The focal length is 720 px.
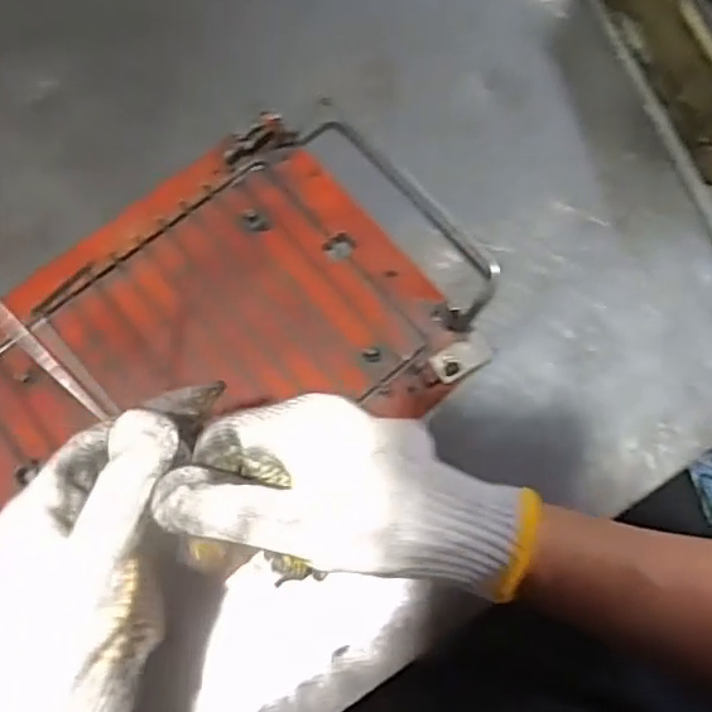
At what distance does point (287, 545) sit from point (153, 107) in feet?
1.322

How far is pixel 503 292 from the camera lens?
1.593 ft

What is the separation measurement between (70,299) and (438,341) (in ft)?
0.799

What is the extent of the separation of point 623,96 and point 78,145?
40.6cm

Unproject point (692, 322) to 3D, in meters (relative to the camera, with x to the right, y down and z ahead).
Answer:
(0.221, -0.022, 0.471)

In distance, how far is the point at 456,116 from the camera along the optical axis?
0.521m

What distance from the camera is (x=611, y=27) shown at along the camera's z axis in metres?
0.537

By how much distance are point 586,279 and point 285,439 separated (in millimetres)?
282

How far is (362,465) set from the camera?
0.282 m

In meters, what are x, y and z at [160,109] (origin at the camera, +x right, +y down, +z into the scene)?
(-0.150, -0.190, 0.552)

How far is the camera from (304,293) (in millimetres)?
475

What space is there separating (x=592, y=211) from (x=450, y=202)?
0.098 m

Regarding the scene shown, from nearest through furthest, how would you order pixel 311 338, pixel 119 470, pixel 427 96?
pixel 119 470, pixel 311 338, pixel 427 96

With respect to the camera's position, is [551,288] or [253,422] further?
[551,288]

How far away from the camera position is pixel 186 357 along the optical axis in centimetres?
46.8

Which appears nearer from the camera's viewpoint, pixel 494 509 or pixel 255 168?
pixel 494 509

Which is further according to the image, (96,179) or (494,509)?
(96,179)

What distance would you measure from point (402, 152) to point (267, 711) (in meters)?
0.377

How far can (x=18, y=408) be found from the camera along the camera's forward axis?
0.452 m

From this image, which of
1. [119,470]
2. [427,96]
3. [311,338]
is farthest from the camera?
[427,96]

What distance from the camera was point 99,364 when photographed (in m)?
0.466

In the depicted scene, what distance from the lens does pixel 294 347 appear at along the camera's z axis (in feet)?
1.528

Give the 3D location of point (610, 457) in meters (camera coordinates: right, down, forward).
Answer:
(0.159, 0.064, 0.449)
